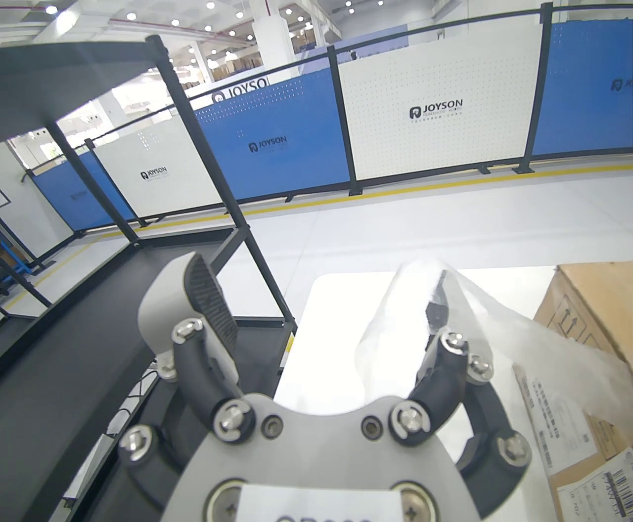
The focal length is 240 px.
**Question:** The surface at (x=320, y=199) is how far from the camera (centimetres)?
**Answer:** 253.1 centimetres

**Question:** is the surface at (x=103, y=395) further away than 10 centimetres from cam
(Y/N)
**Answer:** Y

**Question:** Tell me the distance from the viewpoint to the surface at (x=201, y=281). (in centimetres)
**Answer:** 9.4 centimetres

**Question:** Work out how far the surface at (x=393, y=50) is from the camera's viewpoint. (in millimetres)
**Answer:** 1663 millimetres

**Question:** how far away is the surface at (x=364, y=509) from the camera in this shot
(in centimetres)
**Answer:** 4.5 centimetres

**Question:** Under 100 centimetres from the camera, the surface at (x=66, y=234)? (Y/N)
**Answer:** N

